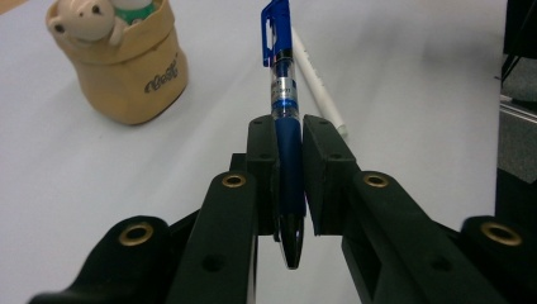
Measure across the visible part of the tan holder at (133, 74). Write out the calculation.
Physical size ~ 7.8 cm
Opposite edges: (81, 86), (181, 49)
Size in pixels = sqrt((181 - 81)**2 + (86 - 49)**2) = 107 px
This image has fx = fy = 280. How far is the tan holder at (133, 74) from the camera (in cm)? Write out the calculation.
Distance = focal length * physical size / size in pixels = 280 * 7.8 / 107 = 20.4 cm
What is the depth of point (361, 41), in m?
0.294
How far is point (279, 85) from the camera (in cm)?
11.1
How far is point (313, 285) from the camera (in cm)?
16.6
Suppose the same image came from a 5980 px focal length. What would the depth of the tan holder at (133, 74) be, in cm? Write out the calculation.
Distance = focal length * physical size / size in pixels = 5980 * 7.8 / 107 = 435.9 cm
